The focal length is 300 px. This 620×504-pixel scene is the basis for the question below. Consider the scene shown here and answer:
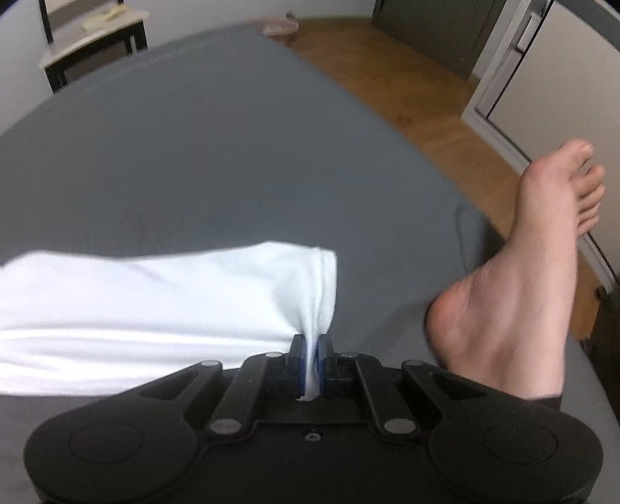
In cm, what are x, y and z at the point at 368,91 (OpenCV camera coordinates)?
(29.2, -81.9, 134.3)

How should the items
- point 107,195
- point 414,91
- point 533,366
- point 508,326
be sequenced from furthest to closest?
point 414,91 > point 107,195 > point 508,326 > point 533,366

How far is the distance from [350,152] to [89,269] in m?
0.22

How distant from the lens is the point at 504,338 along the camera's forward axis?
0.442 feet

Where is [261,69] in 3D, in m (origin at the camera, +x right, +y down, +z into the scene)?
(-0.059, -0.223, 0.311)

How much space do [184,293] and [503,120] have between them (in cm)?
172.8

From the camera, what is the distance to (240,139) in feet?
0.81

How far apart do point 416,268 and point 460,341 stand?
64 millimetres

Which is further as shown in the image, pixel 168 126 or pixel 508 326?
pixel 168 126

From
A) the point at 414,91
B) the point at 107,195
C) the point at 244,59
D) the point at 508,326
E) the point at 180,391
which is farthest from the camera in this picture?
the point at 414,91

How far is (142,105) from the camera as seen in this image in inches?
10.52

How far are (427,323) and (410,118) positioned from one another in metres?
1.37

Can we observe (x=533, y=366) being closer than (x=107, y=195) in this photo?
Yes

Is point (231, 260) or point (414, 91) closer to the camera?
point (231, 260)

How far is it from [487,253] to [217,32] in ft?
1.65

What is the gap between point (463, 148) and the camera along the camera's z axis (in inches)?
49.48

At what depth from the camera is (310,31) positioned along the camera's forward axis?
65.60 inches

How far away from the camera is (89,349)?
129mm

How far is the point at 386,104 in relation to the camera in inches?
51.65

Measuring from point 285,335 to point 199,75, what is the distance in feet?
1.06

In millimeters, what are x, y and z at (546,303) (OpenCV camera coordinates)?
(130, 25, 123)

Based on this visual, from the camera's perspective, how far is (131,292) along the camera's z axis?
15.0 cm

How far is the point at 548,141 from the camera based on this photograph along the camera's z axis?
109.5 centimetres
